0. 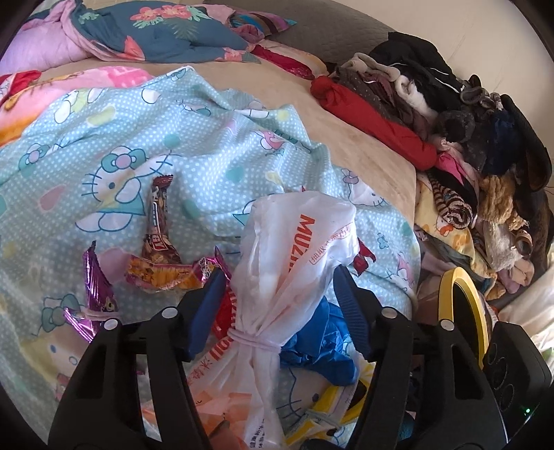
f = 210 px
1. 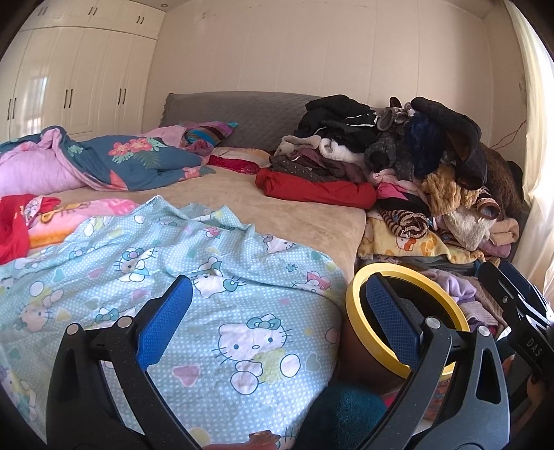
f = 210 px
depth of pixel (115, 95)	1.757 m
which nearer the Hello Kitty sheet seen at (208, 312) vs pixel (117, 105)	the Hello Kitty sheet seen at (208, 312)
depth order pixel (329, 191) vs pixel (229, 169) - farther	pixel (229, 169)
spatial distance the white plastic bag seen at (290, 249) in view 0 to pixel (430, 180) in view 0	0.888 m
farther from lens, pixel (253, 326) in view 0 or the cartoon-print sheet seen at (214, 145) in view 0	the cartoon-print sheet seen at (214, 145) in view 0
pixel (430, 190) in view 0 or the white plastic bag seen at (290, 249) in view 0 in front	the white plastic bag seen at (290, 249) in view 0
